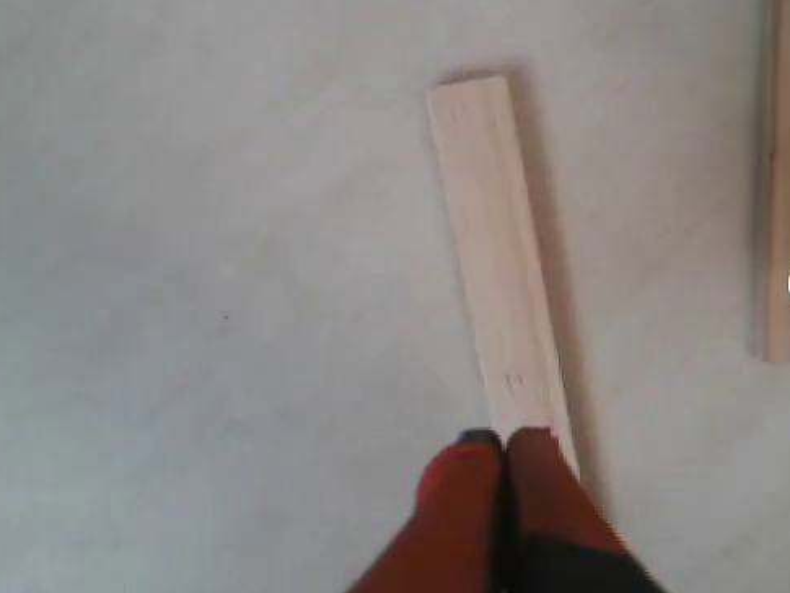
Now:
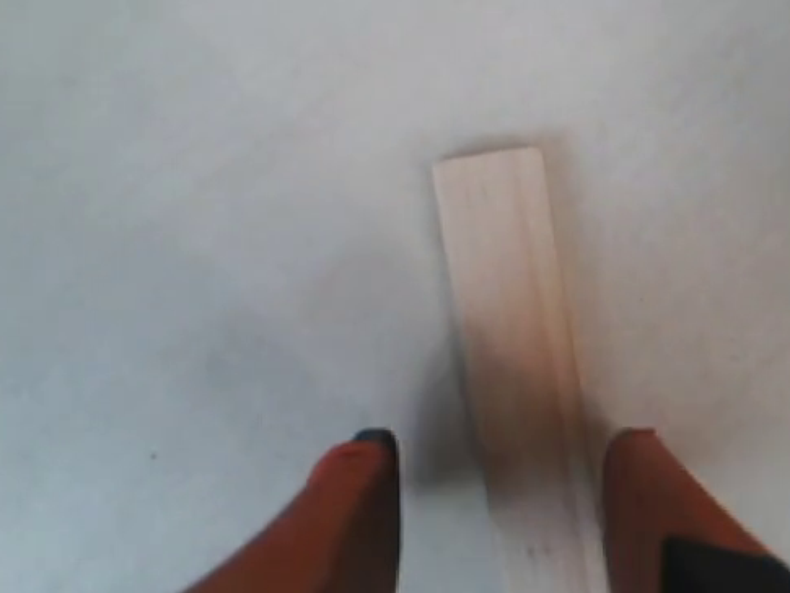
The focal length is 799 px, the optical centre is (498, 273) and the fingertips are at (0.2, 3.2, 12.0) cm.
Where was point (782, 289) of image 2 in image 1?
[691, 181]
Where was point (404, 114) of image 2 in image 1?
[405, 53]
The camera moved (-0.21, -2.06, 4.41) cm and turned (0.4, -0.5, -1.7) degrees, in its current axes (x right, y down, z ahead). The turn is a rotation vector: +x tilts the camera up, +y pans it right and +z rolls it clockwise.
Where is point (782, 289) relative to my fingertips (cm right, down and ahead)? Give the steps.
Same point in image 1: (691, 181)
Lens distortion: small
Corrected for the turn = (691, 181) rotated by (-0.4, 0.5, 1.7) degrees = (701, 192)
Disparity in y = 192 − 289 = -97 px
Pixels from centre = 192 − 273 = -81 px
Depth = (focal length × move down − pixels from centre × move ahead) / disparity = (799 × (-2.06) − (-81) × 4.41) / (-97) = (-1645.94 − (-357.21)) / (-97) = -1288.73 / (-97) = 13.3 cm
Right of the camera = (x − centre x) × depth / focal length = (782 − 498) × 13.3 / 799 = 4.7 cm
Down from the camera = (y − centre y) × depth / focal length = (289 − 273) × 13.3 / 799 = 0.3 cm
From the fingertips = (right, down, depth) − fingertips = (4.7, 0.3, 13.3) − (0.2, 3.2, 12.0) = (4.5, -2.9, 1.3) cm
Would the fingertips close on that exact spot? no
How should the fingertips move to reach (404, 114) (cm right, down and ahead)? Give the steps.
Same point in image 1: (405, 53)
Lens distortion: small
Corrected for the turn = (405, 53) rotated by (-0.4, 0.5, 1.7) degrees = (419, 57)
Disparity in y = 57 − 114 = -57 px
Pixels from centre = 57 − 273 = -216 px
Depth = (focal length × move down − pixels from centre × move ahead) / disparity = (799 × (-2.06) − (-216) × 4.41) / (-57) = (-1645.94 − (-952.56)) / (-57) = -693.38 / (-57) = 12.2 cm
Right of the camera = (x − centre x) × depth / focal length = (404 − 498) × 12.2 / 799 = -1.4 cm
Down from the camera = (y − centre y) × depth / focal length = (114 − 273) × 12.2 / 799 = -2.4 cm
From the fingertips = (right, down, depth) − fingertips = (-1.4, -2.4, 12.2) − (0.2, 3.2, 12.0) = (-1.6, -5.6, 0.2) cm
Would the fingertips close on that exact spot? no
